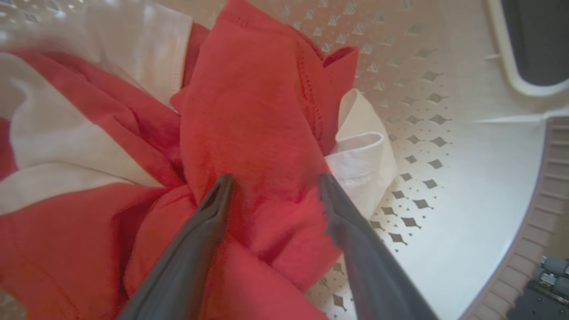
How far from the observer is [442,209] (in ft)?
0.38

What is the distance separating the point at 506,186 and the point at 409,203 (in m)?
0.05

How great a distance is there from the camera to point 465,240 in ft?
0.34

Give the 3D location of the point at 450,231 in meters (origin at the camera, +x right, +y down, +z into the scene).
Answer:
(0.087, 0.041, 0.110)

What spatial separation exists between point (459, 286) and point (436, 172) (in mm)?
56

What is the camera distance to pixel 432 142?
0.377 feet

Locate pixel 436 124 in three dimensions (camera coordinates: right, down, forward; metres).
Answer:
(0.080, -0.015, 0.110)

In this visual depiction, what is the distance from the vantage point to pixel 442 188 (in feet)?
0.38

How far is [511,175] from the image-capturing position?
3.56 inches

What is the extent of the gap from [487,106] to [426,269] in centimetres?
8.4

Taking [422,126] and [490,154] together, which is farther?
[422,126]

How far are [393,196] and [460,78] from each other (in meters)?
0.08

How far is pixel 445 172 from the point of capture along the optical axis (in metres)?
0.11

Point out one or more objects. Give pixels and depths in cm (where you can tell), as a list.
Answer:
- basket [444,186]: 11.4 cm
- clothing [249,124]

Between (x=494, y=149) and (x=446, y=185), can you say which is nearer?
(x=494, y=149)

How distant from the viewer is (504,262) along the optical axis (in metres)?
0.09

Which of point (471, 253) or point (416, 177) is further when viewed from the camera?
point (416, 177)

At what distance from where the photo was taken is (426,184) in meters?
0.12
